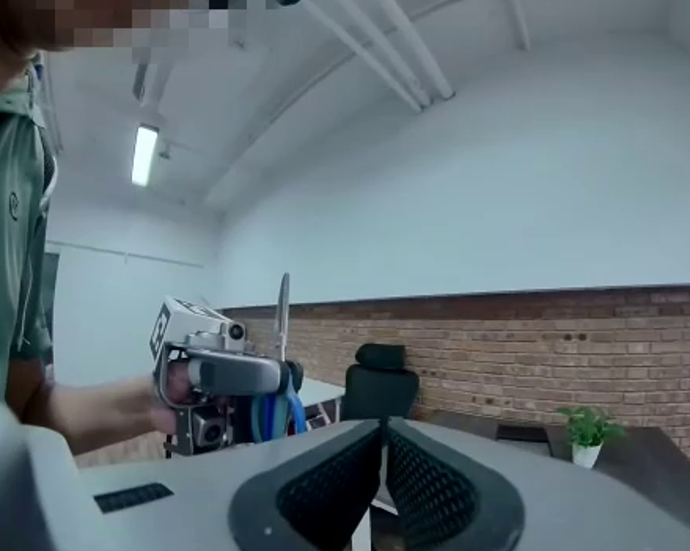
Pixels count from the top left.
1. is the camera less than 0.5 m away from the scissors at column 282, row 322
yes
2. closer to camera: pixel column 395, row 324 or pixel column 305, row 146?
pixel column 395, row 324
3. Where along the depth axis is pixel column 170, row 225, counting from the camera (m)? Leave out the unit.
3.35
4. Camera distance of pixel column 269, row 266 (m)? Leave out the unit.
2.46
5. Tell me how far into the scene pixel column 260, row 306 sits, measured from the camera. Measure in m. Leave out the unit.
2.59
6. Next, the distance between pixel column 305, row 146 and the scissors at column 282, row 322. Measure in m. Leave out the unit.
2.60
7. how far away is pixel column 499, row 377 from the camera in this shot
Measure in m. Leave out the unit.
0.95
